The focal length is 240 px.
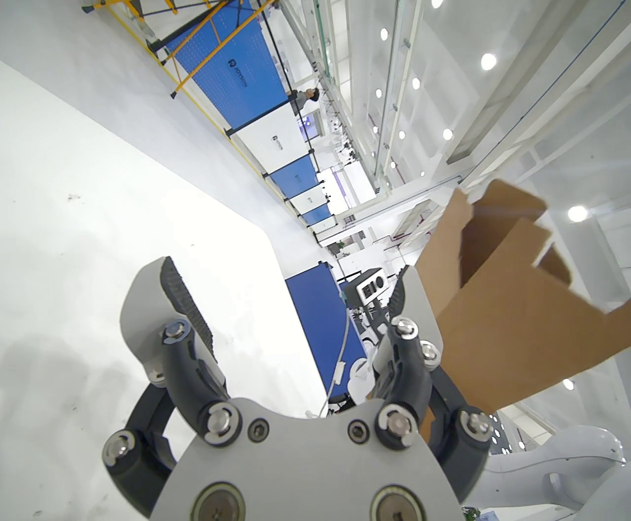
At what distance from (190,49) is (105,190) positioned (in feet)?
9.977

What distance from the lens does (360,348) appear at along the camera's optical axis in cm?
110.2

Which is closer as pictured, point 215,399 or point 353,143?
point 215,399

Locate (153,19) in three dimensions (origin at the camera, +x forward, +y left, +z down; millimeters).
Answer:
(1872, 1372, -2196)

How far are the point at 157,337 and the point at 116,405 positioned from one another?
18.0 centimetres

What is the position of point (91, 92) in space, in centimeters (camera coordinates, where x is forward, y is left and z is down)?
(118.4, 119.4, -96.4)

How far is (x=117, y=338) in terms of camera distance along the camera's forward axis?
0.211 m

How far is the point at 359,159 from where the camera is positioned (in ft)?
19.885

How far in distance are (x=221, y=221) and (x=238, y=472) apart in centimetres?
52.4

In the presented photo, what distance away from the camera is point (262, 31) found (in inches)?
91.45

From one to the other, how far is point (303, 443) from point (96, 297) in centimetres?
24.4

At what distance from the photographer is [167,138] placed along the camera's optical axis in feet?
5.867

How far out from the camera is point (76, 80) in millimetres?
1103

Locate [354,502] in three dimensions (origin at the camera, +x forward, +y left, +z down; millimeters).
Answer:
(49, -10, 53)

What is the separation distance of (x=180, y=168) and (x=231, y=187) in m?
0.913

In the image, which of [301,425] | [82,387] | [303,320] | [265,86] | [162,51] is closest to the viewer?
[301,425]

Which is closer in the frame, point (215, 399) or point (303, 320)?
point (215, 399)

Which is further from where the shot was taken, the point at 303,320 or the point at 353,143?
the point at 353,143

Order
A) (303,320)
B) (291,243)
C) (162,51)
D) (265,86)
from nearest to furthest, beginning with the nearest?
(303,320) < (162,51) < (265,86) < (291,243)

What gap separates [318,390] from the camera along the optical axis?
2.187 ft

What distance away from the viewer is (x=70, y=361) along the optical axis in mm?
167

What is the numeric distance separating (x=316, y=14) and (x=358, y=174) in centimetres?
353.2

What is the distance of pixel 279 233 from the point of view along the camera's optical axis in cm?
399.2
